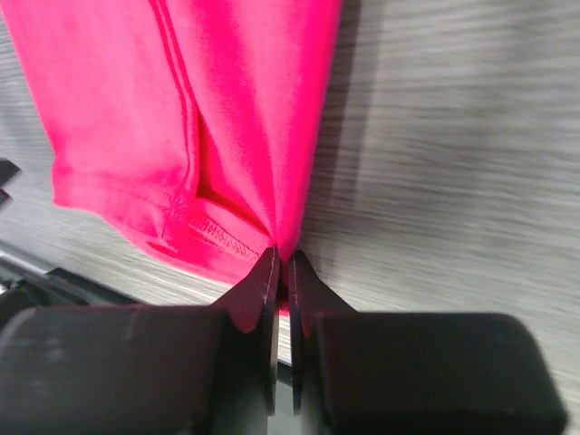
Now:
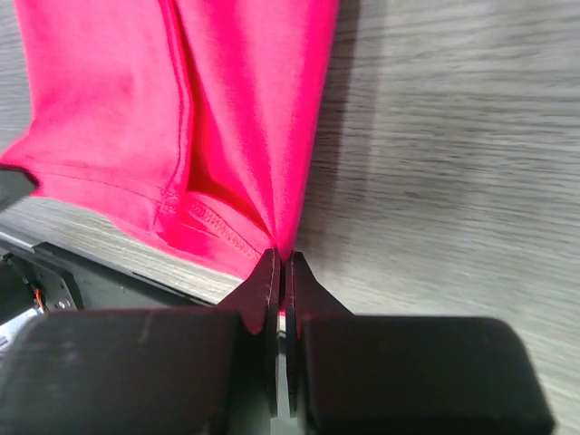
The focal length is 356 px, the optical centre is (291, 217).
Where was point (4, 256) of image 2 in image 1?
[17, 282]
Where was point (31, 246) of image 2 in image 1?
[44, 273]
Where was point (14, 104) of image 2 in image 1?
[28, 136]
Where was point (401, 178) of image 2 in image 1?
[463, 235]
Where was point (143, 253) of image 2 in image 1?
[165, 288]
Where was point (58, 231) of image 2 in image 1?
[74, 261]
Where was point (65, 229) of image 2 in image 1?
[81, 259]
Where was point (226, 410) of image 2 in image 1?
on the gripper
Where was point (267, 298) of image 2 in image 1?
on the gripper
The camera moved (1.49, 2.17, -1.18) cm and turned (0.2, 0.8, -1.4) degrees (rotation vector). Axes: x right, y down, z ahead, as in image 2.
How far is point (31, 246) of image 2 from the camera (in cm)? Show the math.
Same point in image 1: (44, 273)
Lens distortion: small
Without the rotation = (44, 273) rotated by (-0.2, -0.8, 1.4) degrees = (35, 269)
Shift in y = 269 − 246 = 23 px
Pixels from centre = 269 − 217 = 52 px
Depth = (focal length × move down − pixels from centre × move ahead) / shift = (356 × 2.17 − 52 × (-1.18)) / 23 = (772.52 − (-61.36)) / 23 = 833.88 / 23 = 36.3 cm
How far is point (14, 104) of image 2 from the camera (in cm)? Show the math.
Same point in image 1: (28, 136)
Lens distortion: small
Without the rotation = (28, 136) rotated by (-0.2, -0.8, 1.4) degrees = (23, 130)
Shift in y = 130 − 104 = 26 px
Pixels from centre = 130 − 217 = -87 px
Depth = (focal length × move down − pixels from centre × move ahead) / shift = (356 × 2.17 − (-87) × (-1.18)) / 26 = (772.52 − 102.66) / 26 = 669.86 / 26 = 25.8 cm
